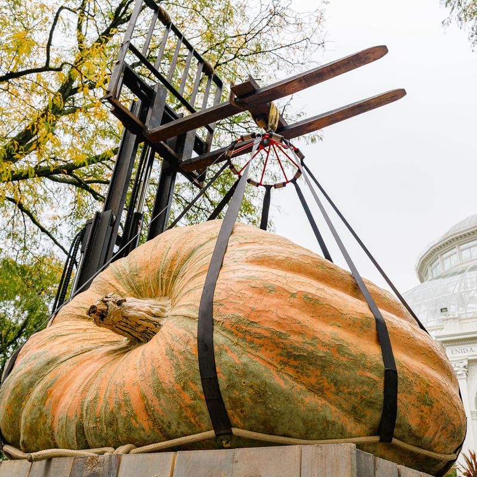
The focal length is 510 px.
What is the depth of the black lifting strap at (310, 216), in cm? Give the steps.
Opposite edges: (293, 179), (329, 261)
Real span ≈ 38.3 cm
Span in the image = sqrt((329 - 293)^2 + (261 - 179)^2) = 90 px
Distance = focal length * real span / span in the image = 510 * 38.3 / 90 = 217.0 cm
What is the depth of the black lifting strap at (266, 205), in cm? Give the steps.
Opposite edges: (268, 185), (263, 230)
Real span ≈ 21.5 cm
Span in the image = sqrt((268 - 263)^2 + (230 - 185)^2) = 45 px
Distance = focal length * real span / span in the image = 510 * 21.5 / 45 = 243.7 cm
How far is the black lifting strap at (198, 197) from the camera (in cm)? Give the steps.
Opposite edges: (228, 163), (168, 229)
Real span ≈ 38.6 cm
Span in the image = sqrt((228 - 168)^2 + (229 - 163)^2) = 89 px
Distance = focal length * real span / span in the image = 510 * 38.6 / 89 = 221.2 cm
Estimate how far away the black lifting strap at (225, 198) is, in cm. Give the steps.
Opposite edges: (239, 179), (208, 220)
Real span ≈ 23.7 cm
Span in the image = sqrt((239 - 208)^2 + (220 - 179)^2) = 51 px
Distance = focal length * real span / span in the image = 510 * 23.7 / 51 = 237.0 cm
